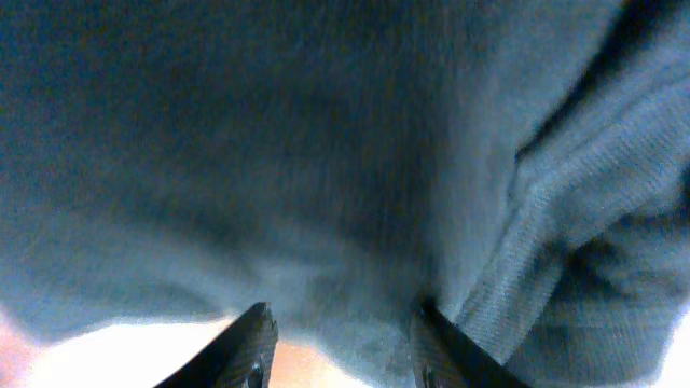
Seen from the camera, the spot at pixel x=463, y=336 lies at a depth of 7 centimetres.
The spot at pixel x=468, y=360 and the spot at pixel x=442, y=341 sit about 1 centimetre from each other.
Relative to the camera, the spot at pixel x=442, y=341 sits at a depth of 7 centimetres.
The spot at pixel x=236, y=345 lies at roughly 7 centimetres from the camera.
distance from the spot at pixel x=463, y=336 to the spot at pixel x=236, y=345 is roughly 5 centimetres
The camera sees the spot at pixel x=468, y=360 at a depth of 6 centimetres.
